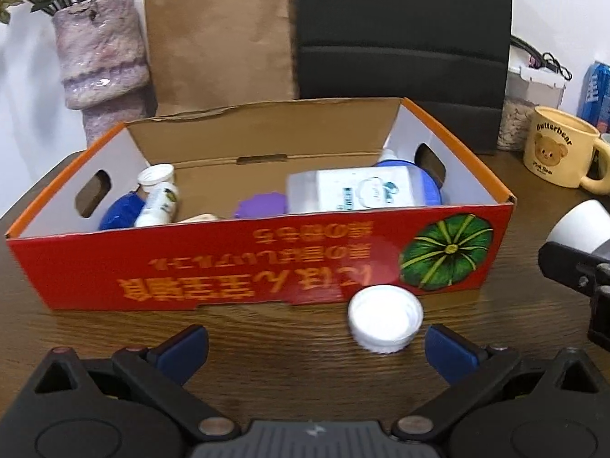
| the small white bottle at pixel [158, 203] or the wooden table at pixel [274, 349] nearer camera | the wooden table |
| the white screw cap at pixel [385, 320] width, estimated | 4 centimetres |
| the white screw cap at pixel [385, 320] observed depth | 18 centimetres |
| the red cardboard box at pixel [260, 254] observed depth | 18 centimetres |
